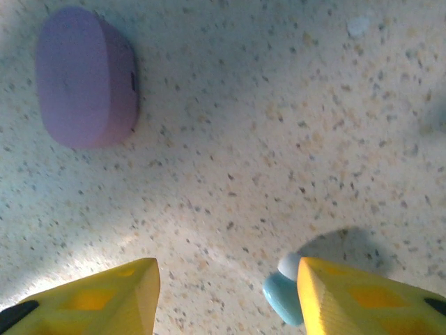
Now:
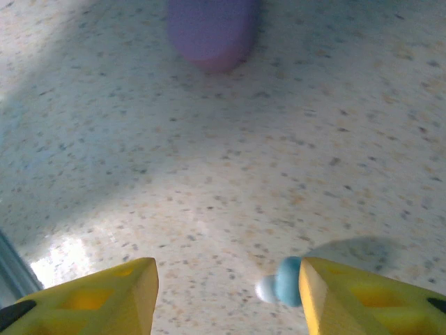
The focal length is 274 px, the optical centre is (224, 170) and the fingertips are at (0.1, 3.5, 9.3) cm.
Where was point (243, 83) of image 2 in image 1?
[137, 152]
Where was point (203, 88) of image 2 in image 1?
[102, 160]
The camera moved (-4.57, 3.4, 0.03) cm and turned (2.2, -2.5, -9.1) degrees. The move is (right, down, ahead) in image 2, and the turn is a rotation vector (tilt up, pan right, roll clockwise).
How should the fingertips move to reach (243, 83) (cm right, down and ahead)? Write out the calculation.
Same point in image 1: (137, 152)
Lens distortion: small
With the camera's turn undone = (137, 152) rotated by (-2.2, 2.5, 9.1) degrees = (153, 150)
Parallax in x = 153 - 243 = -90 px
Pixels from centre = 153 - 224 = -71 px
Depth = (focal length * move right - pixels from centre * move ahead) / parallax = (274 * (-4.57) - (-71) * 0.03) / (-90) = (-1252.18 - (-2.13)) / (-90) = -1250.05 / (-90) = 13.9 cm
Right of the camera = (x - centre x) * depth / focal length = (243 - 224) * 13.9 / 274 = 1.0 cm
Down from the camera = (y - centre y) * depth / focal length = (83 - 170) * 13.9 / 274 = -4.4 cm
From the fingertips = (right, down, depth) - fingertips = (1.0, -4.4, 13.9) - (0.1, 3.5, 9.3) = (0.9, -7.9, 4.6) cm
If I closed now, would that point be between the fingertips? no
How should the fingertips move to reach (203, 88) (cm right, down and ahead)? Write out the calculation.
Same point in image 1: (102, 160)
Lens distortion: small
With the camera's turn undone = (102, 160) rotated by (-2.2, 2.5, 9.1) degrees = (118, 153)
Parallax in x = 118 - 203 = -85 px
Pixels from centre = 118 - 224 = -106 px
Depth = (focal length * move right - pixels from centre * move ahead) / parallax = (274 * (-4.57) - (-106) * 0.03) / (-85) = (-1252.18 - (-3.18)) / (-85) = -1249 / (-85) = 14.7 cm
Right of the camera = (x - centre x) * depth / focal length = (203 - 224) * 14.7 / 274 = -1.1 cm
Down from the camera = (y - centre y) * depth / focal length = (88 - 170) * 14.7 / 274 = -4.4 cm
From the fingertips = (right, down, depth) - fingertips = (-1.1, -4.4, 14.7) - (0.1, 3.5, 9.3) = (-1.2, -7.9, 5.4) cm
If I closed now, would that point be between the fingertips? no
